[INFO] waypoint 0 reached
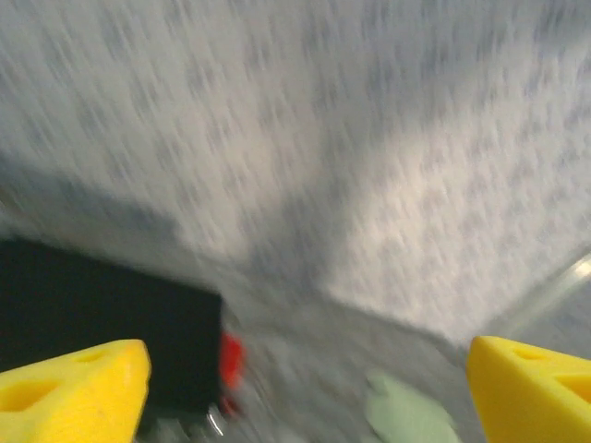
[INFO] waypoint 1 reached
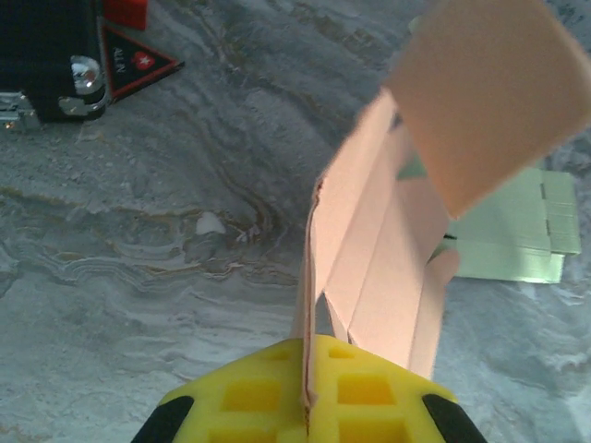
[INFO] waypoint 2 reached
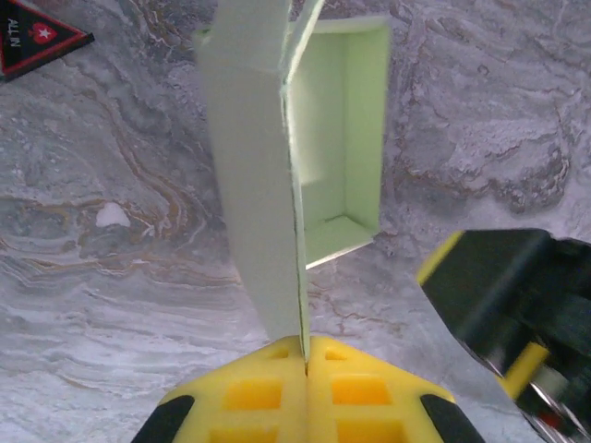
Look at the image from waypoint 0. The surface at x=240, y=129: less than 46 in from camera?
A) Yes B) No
A
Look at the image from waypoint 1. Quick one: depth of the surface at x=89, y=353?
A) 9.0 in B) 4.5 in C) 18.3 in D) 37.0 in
A
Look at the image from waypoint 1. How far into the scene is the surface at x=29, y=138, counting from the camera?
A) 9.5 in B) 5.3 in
A
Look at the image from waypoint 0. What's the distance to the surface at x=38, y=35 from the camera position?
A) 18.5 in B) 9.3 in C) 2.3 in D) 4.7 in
A
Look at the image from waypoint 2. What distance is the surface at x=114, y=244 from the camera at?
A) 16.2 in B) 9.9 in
B
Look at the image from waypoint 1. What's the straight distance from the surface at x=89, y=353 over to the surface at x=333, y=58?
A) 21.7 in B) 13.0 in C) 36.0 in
B
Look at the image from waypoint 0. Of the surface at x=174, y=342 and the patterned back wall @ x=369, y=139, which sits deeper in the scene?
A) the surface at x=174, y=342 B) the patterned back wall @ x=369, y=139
B
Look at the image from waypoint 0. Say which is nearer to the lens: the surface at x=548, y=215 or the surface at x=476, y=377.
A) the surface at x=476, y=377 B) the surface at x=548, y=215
A
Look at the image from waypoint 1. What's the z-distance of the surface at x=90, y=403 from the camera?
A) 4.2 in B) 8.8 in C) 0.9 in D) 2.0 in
B
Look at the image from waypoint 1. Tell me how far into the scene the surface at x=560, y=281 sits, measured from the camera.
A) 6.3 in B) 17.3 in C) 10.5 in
B
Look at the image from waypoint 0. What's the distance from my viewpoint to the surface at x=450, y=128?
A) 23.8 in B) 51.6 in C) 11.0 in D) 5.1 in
A
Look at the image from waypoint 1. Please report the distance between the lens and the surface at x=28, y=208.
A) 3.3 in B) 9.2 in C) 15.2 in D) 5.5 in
B
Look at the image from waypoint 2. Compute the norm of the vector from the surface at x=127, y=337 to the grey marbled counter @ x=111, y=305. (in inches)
1.0 in.
